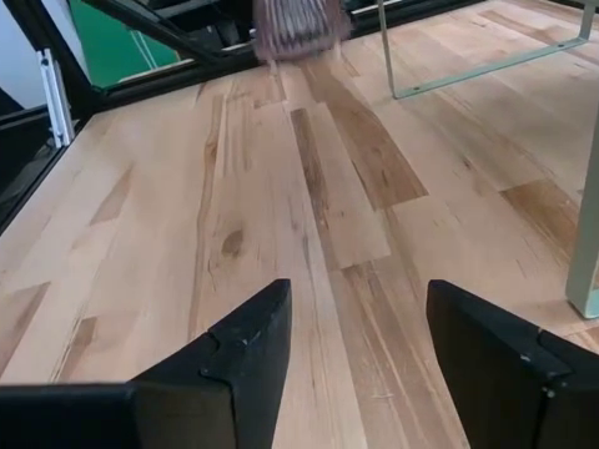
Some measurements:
The surface at (590, 66) and the surface at (540, 303) differ in depth, and the closer of them is the surface at (540, 303).
The surface at (39, 334) and the surface at (0, 38) differ in depth, and the closer of them is the surface at (39, 334).
The surface at (191, 114) and the surface at (202, 223) differ in depth, and the closer of them is the surface at (202, 223).
